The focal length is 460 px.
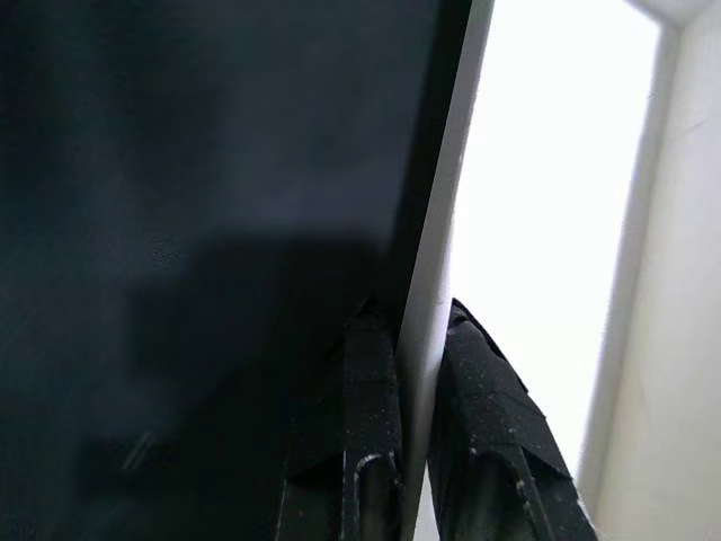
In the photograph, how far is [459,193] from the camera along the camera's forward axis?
8.6 cm

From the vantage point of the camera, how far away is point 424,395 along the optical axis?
0.243 feet

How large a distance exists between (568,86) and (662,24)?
0.170ft

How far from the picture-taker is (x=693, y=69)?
0.157 meters

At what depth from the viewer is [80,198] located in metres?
0.103

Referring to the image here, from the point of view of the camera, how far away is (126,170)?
10.5 centimetres

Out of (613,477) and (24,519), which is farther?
(613,477)

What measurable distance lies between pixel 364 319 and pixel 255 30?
78mm

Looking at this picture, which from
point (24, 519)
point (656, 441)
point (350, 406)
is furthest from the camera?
point (656, 441)

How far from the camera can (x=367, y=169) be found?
11.7 centimetres

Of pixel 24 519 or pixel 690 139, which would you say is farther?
pixel 690 139

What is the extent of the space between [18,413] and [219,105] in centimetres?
8.1

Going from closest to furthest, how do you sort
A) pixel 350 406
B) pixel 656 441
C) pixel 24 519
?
pixel 350 406, pixel 24 519, pixel 656 441

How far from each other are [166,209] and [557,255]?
0.116 meters

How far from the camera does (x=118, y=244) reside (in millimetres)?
103

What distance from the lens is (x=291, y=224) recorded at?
0.111m

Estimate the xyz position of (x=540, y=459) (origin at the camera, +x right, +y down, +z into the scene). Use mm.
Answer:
(25, 26, 61)

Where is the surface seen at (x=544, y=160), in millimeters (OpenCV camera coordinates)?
(59, -34, 145)

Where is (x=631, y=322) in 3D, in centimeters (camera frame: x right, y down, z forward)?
(9.3, 1.9, 15.4)

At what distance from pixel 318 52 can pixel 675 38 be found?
13.6 centimetres

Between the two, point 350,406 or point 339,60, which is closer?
point 350,406

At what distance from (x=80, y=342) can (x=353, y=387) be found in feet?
0.223

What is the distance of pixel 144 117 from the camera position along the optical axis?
106 mm
